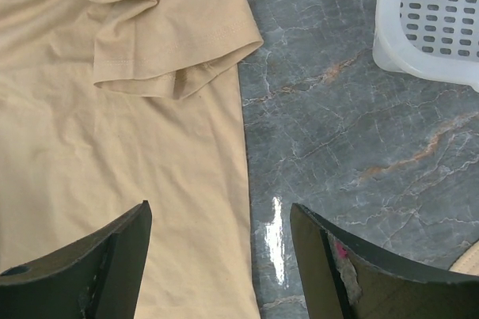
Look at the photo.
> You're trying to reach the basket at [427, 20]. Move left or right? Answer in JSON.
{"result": "right"}
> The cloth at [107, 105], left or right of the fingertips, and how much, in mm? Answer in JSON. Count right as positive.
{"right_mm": -109}
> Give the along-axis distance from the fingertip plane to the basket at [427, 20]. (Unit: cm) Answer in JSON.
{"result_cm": 19.9}
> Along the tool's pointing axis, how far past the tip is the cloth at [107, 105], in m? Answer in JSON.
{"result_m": 0.158}
